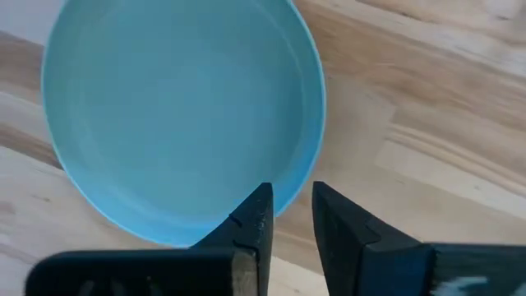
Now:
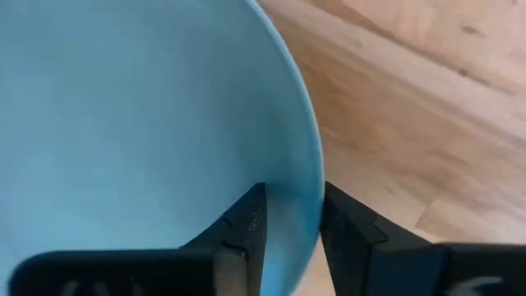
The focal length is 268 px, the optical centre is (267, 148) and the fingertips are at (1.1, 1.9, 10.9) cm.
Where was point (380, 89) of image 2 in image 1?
[354, 31]
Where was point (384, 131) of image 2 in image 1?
[361, 58]
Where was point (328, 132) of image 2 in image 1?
[327, 65]
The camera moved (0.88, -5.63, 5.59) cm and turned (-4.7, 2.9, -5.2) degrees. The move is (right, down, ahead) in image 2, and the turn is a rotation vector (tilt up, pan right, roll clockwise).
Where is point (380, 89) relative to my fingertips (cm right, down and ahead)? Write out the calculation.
Match in image 1: (354, 31)
Lens distortion: small
Without the rotation = (354, 31) rotated by (4.7, -2.9, 5.2) degrees = (354, 14)
Shift in y = 14 − 89 = -75 px
Pixels from centre = 14 − 148 = -134 px
Depth = (focal length × move down − pixels from centre × move ahead) / shift = (268 × (-5.63) − (-134) × 5.59) / (-75) = (-1508.84 − (-749.06)) / (-75) = -759.78 / (-75) = 10.1 cm
Right of the camera = (x − centre x) × depth / focal length = (380 − 267) × 10.1 / 268 = 4.3 cm
Down from the camera = (y − centre y) × depth / focal length = (89 − 148) × 10.1 / 268 = -2.2 cm
Offset = (right, down, depth) − fingertips = (4.3, -2.2, 10.1) − (1.1, 1.9, 10.9) = (3.2, -4.1, -0.8) cm
Between the fingers? no
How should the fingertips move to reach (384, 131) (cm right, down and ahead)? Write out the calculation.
Match in image 1: (361, 58)
Lens distortion: small
Without the rotation = (361, 58) rotated by (4.7, -2.9, 5.2) degrees = (357, 43)
Shift in y = 43 − 131 = -88 px
Pixels from centre = 43 − 148 = -105 px
Depth = (focal length × move down − pixels from centre × move ahead) / shift = (268 × (-5.63) − (-105) × 5.59) / (-88) = (-1508.84 − (-586.95)) / (-88) = -921.89 / (-88) = 10.5 cm
Right of the camera = (x − centre x) × depth / focal length = (384 − 267) × 10.5 / 268 = 4.6 cm
Down from the camera = (y − centre y) × depth / focal length = (131 − 148) × 10.5 / 268 = -0.7 cm
Offset = (right, down, depth) − fingertips = (4.6, -0.7, 10.5) − (1.1, 1.9, 10.9) = (3.5, -2.6, -0.4) cm
Between the fingers? no
